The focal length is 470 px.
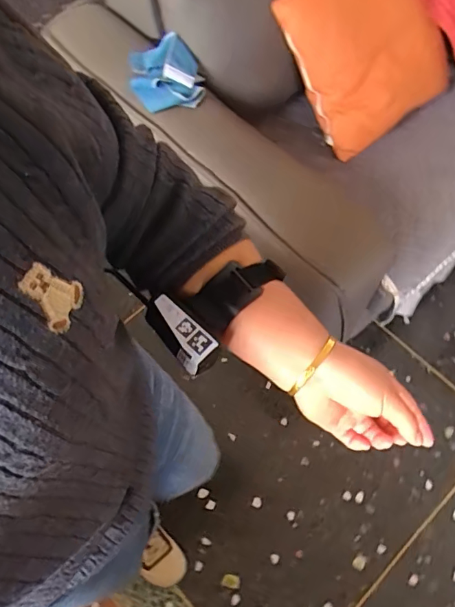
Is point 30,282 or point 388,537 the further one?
point 388,537

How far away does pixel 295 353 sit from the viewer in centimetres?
37.4

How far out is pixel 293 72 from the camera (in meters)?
1.076

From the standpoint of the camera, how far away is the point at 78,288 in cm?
22.4

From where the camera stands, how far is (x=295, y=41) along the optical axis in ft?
3.198

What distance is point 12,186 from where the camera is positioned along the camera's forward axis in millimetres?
201

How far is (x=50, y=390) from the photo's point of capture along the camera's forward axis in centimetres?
20.9

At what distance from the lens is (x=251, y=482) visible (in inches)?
47.30

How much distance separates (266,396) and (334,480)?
26.9 cm

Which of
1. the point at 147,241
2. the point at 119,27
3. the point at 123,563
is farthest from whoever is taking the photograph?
the point at 119,27

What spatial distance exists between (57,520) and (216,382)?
1024mm

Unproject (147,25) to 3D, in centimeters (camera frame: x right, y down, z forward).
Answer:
(-17.8, -61.6, 104.8)

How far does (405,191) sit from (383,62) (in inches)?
10.92

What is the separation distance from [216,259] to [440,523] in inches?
43.13

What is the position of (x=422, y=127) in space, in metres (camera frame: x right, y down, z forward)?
(0.465, -0.419, 1.125)

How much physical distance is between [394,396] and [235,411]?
928 mm

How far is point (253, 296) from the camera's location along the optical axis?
0.377 meters

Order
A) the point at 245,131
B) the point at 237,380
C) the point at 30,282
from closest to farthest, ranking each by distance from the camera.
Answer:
the point at 30,282 → the point at 245,131 → the point at 237,380

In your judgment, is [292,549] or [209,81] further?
[292,549]

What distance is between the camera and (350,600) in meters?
1.085

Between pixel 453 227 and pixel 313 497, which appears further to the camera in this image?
pixel 313 497

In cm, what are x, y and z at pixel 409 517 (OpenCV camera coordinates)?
(44.6, 52.3, 115.6)

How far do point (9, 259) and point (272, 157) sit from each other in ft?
2.691
